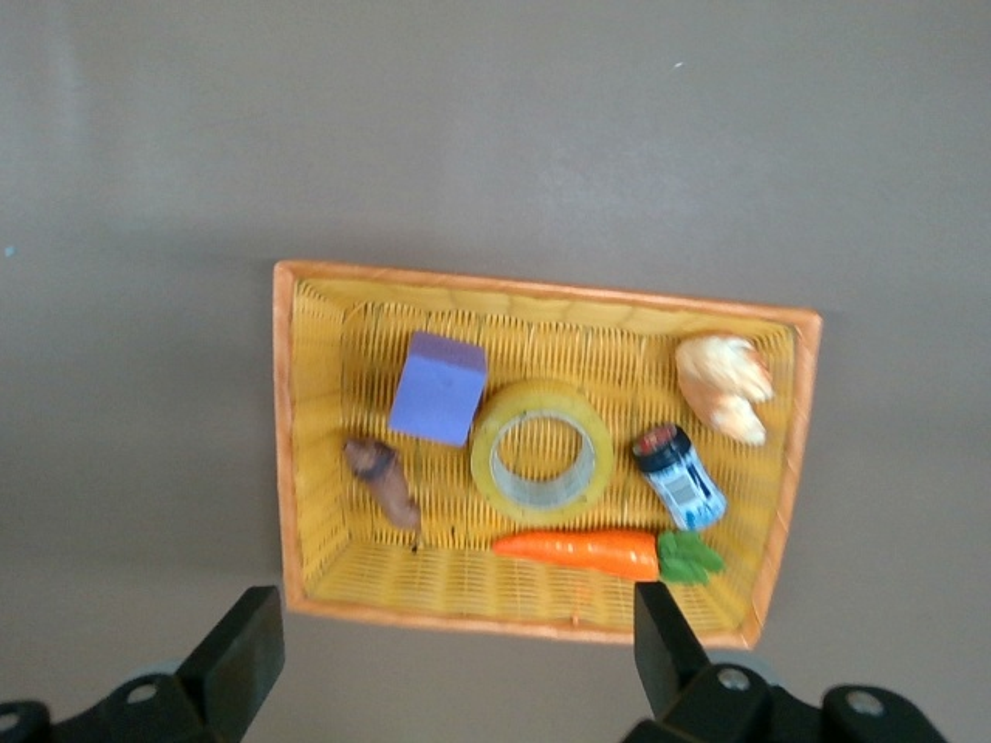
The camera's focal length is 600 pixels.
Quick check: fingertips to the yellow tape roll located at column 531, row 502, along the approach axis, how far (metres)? Estimated 0.319 m.
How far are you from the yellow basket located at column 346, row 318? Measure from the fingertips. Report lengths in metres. 0.348 m, roughly.
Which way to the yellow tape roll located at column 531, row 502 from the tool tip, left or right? Right, no doubt.
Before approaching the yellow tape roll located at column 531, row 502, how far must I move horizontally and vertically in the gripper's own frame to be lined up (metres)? It's 0.041 m right and 0.083 m down in the gripper's frame.
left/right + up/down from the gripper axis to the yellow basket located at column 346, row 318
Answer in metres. The sideways and vertical offset from the gripper's axis to the yellow basket located at column 346, row 318 is 0.108 m left and 0.067 m up.
